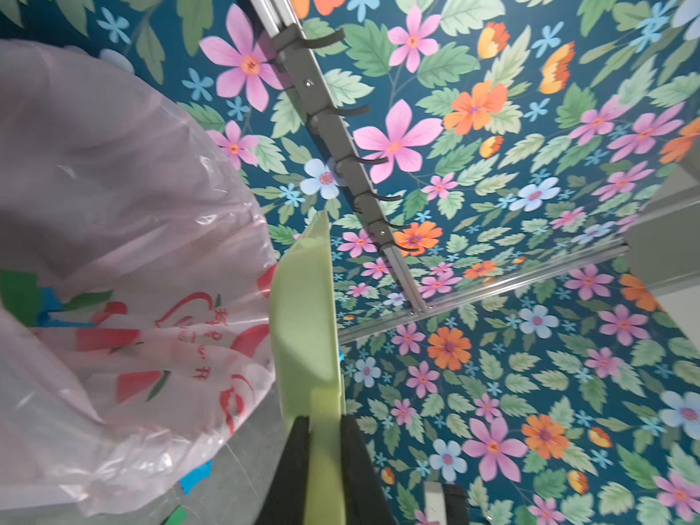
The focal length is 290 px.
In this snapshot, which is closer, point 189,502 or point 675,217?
point 189,502

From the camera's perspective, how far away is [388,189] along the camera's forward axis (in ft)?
1.75

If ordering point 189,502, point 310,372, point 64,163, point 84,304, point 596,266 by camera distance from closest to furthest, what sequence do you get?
point 310,372, point 64,163, point 84,304, point 189,502, point 596,266

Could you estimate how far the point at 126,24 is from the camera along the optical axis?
0.28 metres

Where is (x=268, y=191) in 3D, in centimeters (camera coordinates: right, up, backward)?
(-14.1, 11.2, -48.8)

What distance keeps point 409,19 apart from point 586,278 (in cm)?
82.4

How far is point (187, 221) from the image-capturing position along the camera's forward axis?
314 mm

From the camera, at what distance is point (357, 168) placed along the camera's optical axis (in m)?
0.43

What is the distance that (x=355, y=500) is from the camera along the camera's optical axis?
61 millimetres

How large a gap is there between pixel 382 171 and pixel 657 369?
0.77 metres

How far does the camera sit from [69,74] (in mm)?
174

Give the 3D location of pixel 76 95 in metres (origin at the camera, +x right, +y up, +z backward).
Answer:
(-0.187, 0.107, -0.187)

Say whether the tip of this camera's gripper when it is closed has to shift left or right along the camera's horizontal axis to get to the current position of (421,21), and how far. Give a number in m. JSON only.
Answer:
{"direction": "right", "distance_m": 0.087}

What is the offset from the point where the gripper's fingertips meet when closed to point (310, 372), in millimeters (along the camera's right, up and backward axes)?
(-7, 14, -14)

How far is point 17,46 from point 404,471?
0.97 meters

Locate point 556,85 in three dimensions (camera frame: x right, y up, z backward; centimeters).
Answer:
(27.8, 22.4, -42.5)

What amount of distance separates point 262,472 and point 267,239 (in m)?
0.52

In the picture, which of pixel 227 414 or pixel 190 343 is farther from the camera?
pixel 190 343

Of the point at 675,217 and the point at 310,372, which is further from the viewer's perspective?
the point at 675,217

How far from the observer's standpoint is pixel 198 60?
32.0 centimetres

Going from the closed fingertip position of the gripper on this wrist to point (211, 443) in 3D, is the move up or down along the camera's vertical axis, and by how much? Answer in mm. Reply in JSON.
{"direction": "down", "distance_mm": 54}

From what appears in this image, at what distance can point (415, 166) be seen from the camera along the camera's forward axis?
50.2cm

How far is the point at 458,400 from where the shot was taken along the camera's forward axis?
82.8 cm

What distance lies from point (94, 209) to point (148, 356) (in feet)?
0.52

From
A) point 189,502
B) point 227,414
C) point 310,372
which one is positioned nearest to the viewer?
point 310,372

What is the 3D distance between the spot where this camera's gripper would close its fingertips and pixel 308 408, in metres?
0.02

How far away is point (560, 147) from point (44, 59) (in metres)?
0.64
